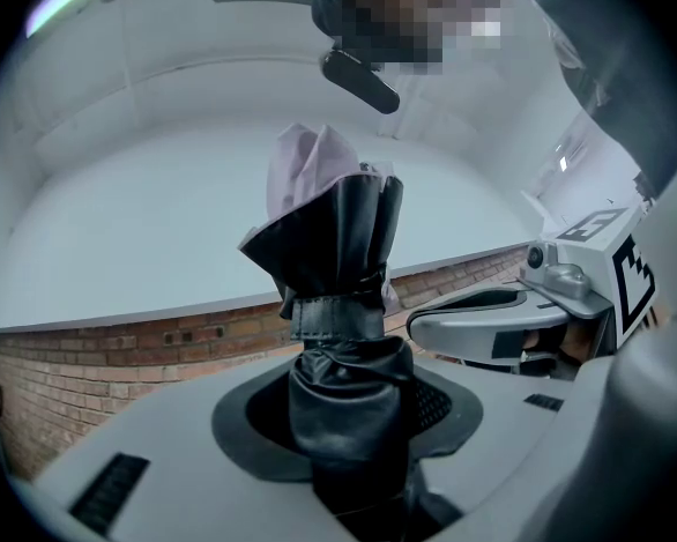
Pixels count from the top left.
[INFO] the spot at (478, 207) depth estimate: 114 centimeters
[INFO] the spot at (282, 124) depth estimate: 103 centimeters
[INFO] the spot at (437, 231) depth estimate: 80 centimeters
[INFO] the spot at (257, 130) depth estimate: 91 centimeters
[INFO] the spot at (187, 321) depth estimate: 48 centimeters
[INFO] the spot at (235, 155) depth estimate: 74 centimeters
